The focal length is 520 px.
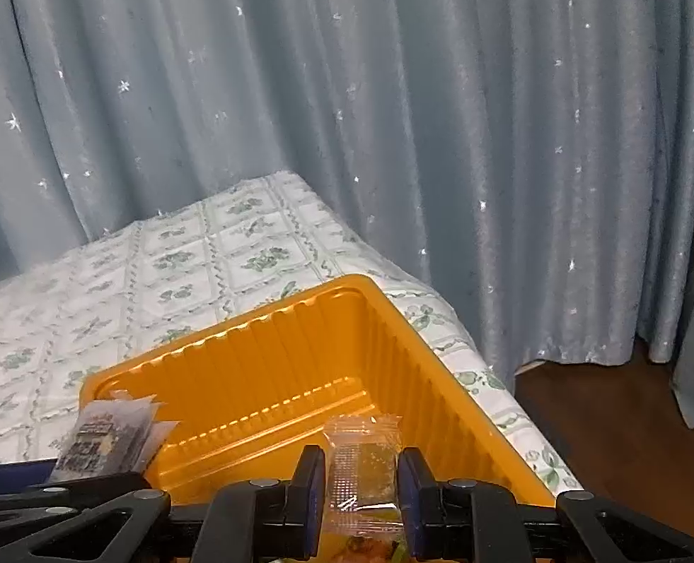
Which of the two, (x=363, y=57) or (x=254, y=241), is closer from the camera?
(x=254, y=241)

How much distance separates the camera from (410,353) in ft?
0.954

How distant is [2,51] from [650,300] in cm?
147.5

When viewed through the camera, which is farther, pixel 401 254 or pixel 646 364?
pixel 646 364

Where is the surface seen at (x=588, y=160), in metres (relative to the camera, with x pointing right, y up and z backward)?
(0.518, 0.272, -1.050)

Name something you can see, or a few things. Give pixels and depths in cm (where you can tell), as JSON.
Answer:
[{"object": "wooden floor", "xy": [681, 481], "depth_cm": 98.2}, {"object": "orange ribbed tray", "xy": [419, 368], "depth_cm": 27.9}, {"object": "small clear orange candy packet", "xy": [363, 467]}]

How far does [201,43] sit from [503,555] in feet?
2.537

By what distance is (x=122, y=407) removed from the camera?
0.193 m

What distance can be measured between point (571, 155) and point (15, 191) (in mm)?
1057

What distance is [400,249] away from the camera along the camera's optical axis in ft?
3.349

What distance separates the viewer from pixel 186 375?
1.135 ft

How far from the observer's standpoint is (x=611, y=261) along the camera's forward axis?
3.800 feet

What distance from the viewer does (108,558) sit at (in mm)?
63

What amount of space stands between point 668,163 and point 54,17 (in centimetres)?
121.6

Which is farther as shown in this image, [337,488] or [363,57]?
[363,57]

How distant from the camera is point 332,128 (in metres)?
0.885

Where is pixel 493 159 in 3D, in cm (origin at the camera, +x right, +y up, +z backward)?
(25.4, 21.7, -89.3)

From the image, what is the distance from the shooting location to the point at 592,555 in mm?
63
